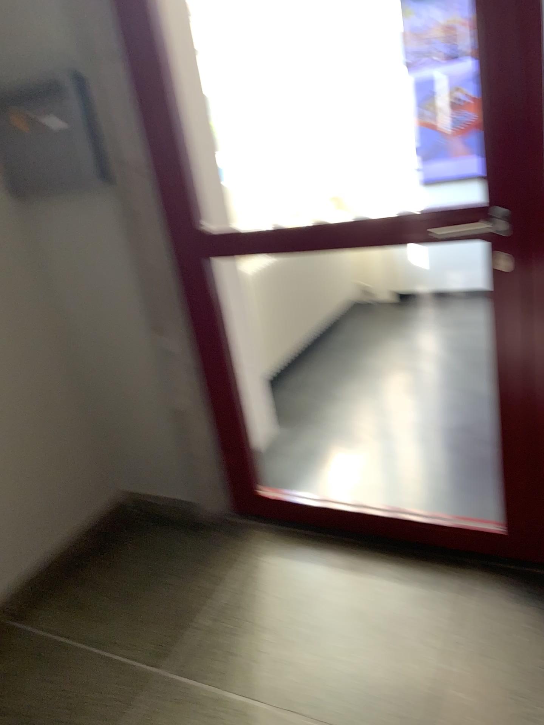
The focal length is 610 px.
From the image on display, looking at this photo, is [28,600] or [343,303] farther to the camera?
[343,303]

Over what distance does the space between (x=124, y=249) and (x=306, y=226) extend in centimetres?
64

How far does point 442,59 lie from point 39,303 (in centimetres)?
298

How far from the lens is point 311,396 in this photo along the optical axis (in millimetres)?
3215

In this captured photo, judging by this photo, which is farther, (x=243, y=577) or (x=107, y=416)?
(x=107, y=416)

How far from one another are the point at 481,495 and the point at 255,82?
3.05 meters

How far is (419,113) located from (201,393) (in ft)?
9.06

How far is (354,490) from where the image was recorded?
93.4 inches

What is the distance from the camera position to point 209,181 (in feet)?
8.25

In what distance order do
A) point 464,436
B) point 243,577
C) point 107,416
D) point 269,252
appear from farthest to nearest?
1. point 464,436
2. point 107,416
3. point 243,577
4. point 269,252

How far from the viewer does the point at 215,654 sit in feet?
5.70

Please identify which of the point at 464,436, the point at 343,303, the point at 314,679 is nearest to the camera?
the point at 314,679

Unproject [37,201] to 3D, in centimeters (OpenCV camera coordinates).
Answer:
(-82, -55, 211)

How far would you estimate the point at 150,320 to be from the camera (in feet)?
6.80

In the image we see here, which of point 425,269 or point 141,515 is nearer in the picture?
point 141,515

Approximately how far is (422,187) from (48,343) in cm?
287

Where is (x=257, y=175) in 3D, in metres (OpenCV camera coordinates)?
(-0.10, -1.21, 3.98)

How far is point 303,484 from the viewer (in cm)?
247

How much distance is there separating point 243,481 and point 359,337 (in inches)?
73.2

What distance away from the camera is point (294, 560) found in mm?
2055

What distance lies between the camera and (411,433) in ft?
8.89

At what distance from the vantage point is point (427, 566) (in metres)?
1.92

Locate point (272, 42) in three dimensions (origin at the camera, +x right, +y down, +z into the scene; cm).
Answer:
(-1, -215, 411)
